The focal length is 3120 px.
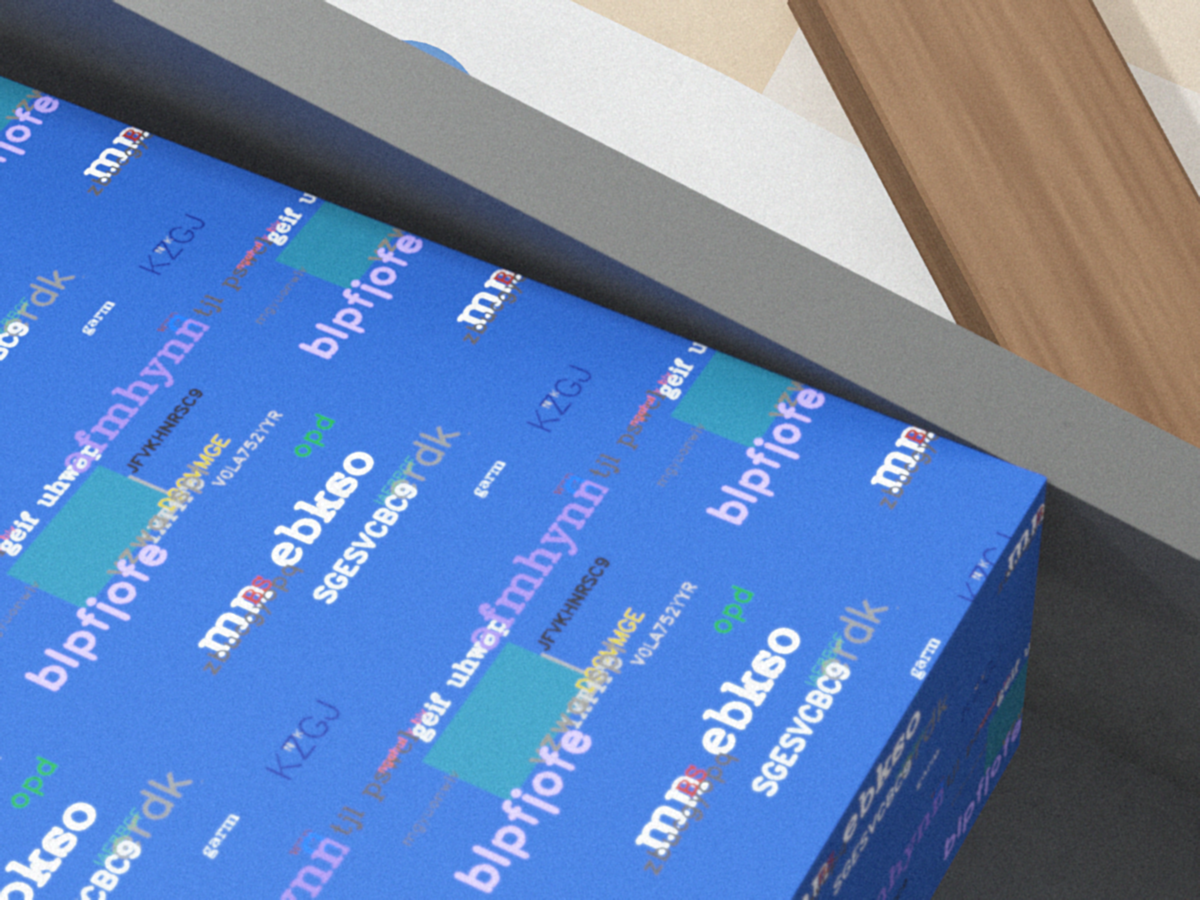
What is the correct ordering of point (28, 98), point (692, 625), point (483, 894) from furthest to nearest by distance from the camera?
point (28, 98) > point (692, 625) > point (483, 894)

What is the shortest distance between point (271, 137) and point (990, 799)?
189 millimetres

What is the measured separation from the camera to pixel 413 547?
1.135 ft

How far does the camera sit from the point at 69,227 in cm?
38.1

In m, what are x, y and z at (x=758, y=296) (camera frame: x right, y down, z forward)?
(0.018, -0.017, 0.353)

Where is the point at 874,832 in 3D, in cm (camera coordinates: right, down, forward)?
(3.0, 4.1, 33.6)

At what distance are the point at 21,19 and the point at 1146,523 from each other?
155 millimetres

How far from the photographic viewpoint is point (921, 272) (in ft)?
1.738

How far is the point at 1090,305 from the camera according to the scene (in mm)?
503

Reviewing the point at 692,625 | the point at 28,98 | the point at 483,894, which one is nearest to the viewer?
the point at 483,894

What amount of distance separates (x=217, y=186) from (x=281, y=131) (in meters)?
0.012

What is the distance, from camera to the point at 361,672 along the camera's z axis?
1.099ft

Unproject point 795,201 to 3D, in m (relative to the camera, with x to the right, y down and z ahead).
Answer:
(0.033, -0.042, 0.532)

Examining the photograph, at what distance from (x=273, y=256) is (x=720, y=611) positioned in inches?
3.02

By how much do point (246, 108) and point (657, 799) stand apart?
0.350 ft

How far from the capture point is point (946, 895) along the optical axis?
0.508 meters

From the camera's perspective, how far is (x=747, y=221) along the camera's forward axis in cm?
35.5

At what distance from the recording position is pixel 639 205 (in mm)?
355

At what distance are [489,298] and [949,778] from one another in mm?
78

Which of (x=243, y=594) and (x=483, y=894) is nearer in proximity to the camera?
(x=483, y=894)

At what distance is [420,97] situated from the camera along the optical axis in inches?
14.05

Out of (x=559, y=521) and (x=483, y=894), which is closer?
(x=483, y=894)
